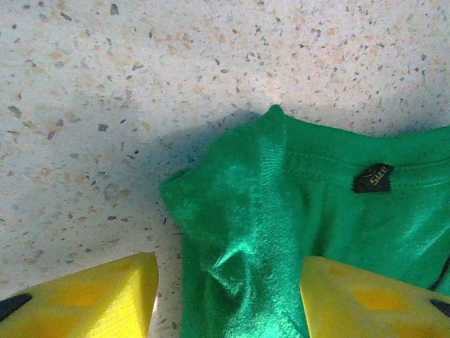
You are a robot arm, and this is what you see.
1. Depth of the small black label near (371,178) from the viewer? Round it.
13 centimeters from the camera.
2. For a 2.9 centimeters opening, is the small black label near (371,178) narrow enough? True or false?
True.
